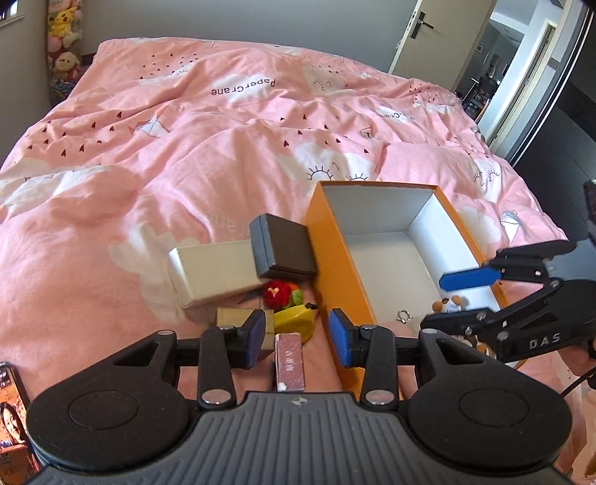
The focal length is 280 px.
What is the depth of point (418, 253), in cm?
46.1
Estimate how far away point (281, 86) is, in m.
0.661
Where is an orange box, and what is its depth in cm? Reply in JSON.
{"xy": [337, 269], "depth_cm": 30.5}
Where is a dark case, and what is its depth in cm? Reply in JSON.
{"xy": [281, 248], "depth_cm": 32.6}
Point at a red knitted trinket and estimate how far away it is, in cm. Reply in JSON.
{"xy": [278, 293], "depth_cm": 32.1}
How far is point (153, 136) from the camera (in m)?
0.439
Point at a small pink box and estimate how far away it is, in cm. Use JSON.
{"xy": [289, 360], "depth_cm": 23.9}
